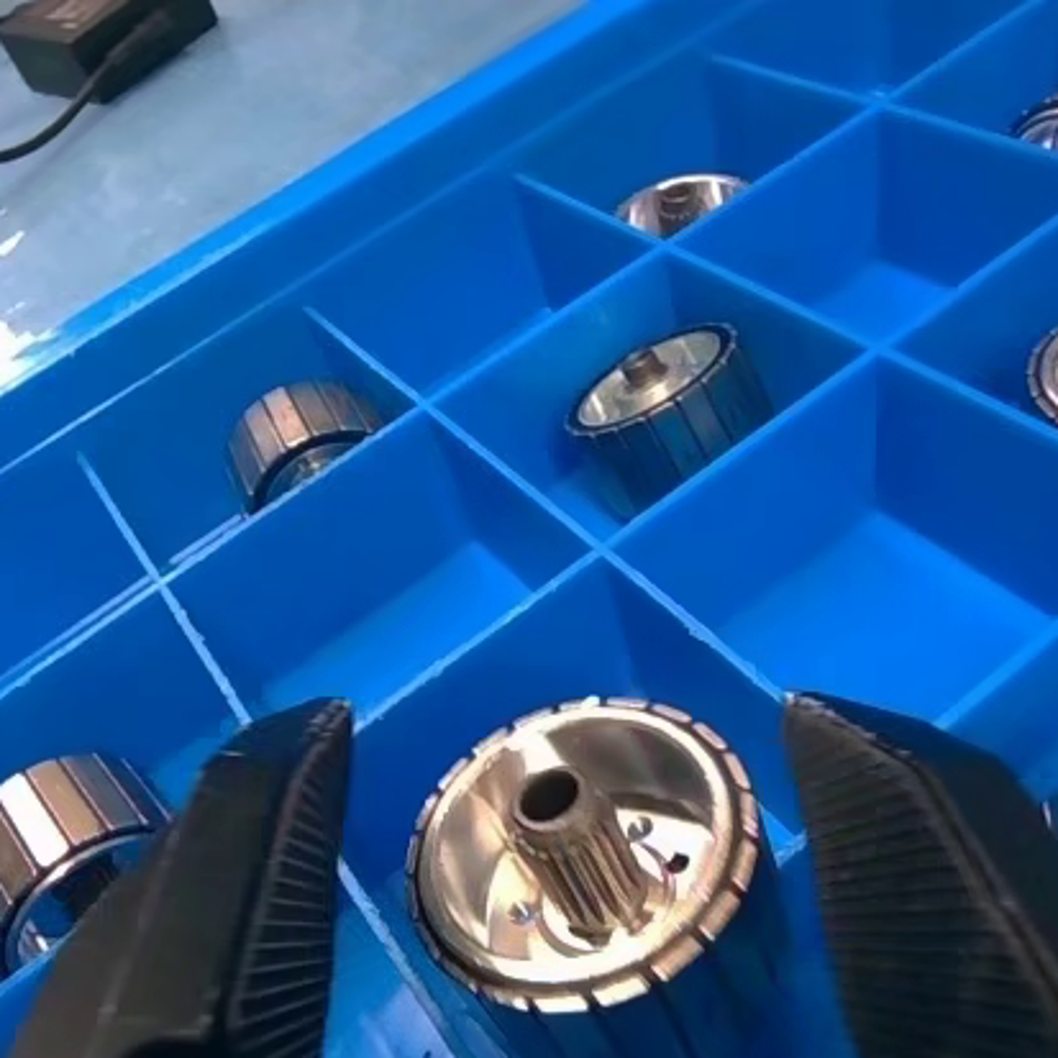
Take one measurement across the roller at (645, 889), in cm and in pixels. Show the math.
Physical span: about 3.7 cm
Endpoints: (428, 947), (770, 857)
Apparent span = sqrt((770 - 428)^2 + (947 - 857)^2) = 354 px
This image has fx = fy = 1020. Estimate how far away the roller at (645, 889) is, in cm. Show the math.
Distance from the camera = focal length * physical span / apparent span = 1020 * 3.7 / 354 = 10.7 cm
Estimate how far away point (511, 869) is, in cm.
11.4
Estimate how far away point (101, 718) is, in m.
0.169
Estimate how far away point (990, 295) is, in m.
0.160
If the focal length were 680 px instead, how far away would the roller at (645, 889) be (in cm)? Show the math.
Distance from the camera = focal length * physical span / apparent span = 680 * 3.7 / 354 = 7.1 cm
